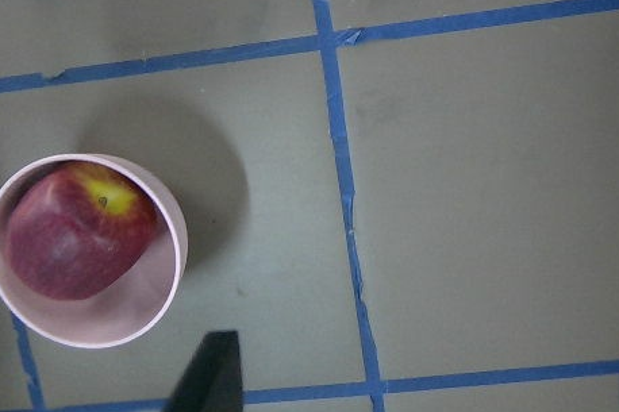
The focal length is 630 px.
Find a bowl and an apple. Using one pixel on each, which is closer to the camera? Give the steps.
Bowl: pixel (125, 311), depth: about 40.1 cm
Apple: pixel (83, 226), depth: about 35.2 cm
Depths: 35.2 < 40.1
Closer to the camera: apple
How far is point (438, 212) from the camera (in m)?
0.404
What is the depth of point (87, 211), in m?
0.356
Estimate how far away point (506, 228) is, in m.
0.402
